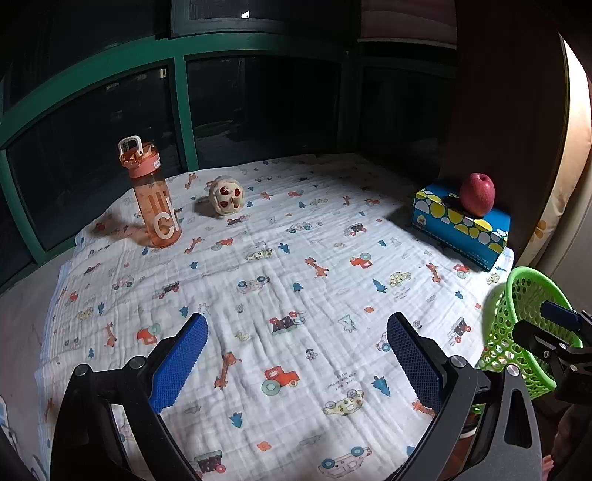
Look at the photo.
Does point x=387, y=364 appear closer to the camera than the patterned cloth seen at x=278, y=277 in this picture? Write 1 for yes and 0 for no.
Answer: 1
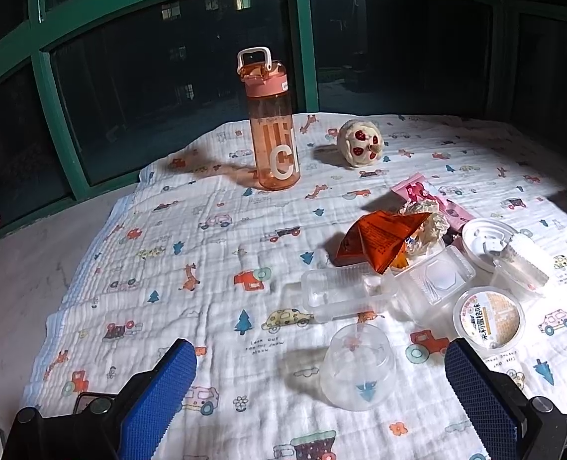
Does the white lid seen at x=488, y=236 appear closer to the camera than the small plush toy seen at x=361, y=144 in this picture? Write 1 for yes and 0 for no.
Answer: 1
